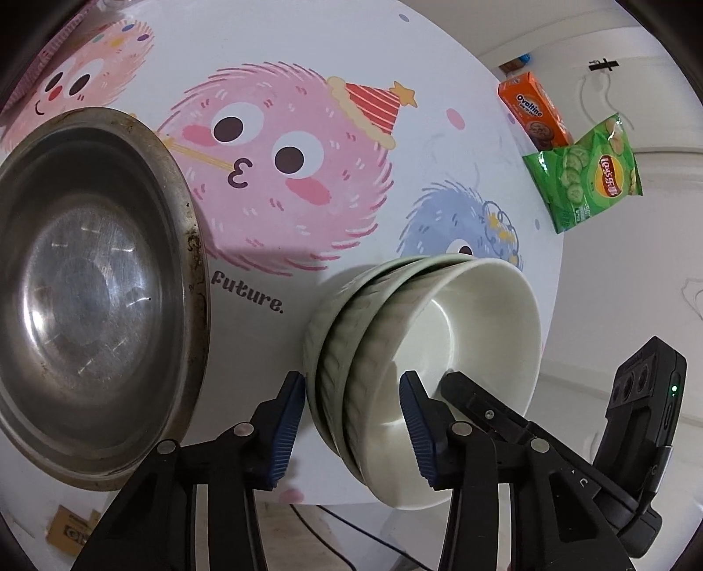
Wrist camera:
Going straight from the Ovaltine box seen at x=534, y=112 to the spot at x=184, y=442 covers 19.6 inches.
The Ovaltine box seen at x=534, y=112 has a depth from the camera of 8.8 inches.
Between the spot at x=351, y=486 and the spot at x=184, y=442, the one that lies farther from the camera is the spot at x=351, y=486.
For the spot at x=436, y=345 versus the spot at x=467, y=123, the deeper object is the spot at x=467, y=123.
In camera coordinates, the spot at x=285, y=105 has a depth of 5.5 inches.
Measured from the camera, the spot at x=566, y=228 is 11.2 inches away.
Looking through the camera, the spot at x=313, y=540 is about 9.5 inches away.
